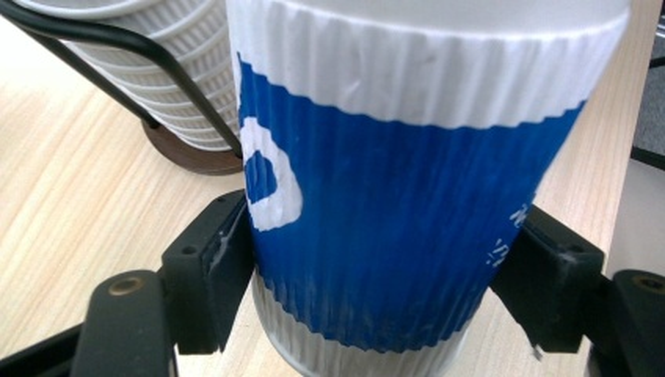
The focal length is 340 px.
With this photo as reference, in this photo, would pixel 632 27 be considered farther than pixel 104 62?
Yes

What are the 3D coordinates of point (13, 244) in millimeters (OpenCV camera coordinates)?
(-206, 36, 217)

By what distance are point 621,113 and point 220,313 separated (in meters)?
0.305

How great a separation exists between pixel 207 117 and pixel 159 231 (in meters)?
0.100

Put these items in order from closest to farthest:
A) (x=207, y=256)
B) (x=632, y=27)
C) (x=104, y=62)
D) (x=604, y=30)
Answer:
(x=604, y=30) < (x=207, y=256) < (x=104, y=62) < (x=632, y=27)

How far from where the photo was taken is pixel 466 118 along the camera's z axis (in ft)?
0.153

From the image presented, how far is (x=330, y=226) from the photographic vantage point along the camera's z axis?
61 mm

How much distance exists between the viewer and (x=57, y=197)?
8.87 inches

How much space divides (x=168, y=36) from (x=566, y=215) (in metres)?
0.251

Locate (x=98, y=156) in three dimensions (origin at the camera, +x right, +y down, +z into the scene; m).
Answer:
(-0.162, -0.022, 0.233)

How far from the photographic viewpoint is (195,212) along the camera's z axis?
224 mm

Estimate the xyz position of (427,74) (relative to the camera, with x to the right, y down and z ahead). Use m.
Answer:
(0.012, -0.015, 0.043)

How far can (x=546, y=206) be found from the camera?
22.9cm

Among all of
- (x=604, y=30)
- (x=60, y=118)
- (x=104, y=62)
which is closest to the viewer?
(x=604, y=30)

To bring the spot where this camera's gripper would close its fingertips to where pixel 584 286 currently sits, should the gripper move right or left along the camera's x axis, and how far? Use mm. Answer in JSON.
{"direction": "right", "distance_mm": 34}

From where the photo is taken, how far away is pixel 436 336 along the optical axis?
79 mm

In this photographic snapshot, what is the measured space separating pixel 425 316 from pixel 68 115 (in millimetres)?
279

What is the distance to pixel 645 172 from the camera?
1.070 ft

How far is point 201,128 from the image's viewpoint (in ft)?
0.618

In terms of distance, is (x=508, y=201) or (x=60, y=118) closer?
(x=508, y=201)

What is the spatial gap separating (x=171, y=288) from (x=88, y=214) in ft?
0.655

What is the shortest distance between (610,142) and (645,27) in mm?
107

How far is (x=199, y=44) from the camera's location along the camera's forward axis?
13.3 centimetres

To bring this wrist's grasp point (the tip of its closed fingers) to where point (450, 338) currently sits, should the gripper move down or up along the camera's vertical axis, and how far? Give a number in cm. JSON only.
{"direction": "down", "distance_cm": 2.9}

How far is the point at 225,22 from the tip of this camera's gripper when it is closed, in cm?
9.5

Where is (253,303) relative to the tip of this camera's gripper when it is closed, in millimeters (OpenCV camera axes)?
(-59, 64, 99)
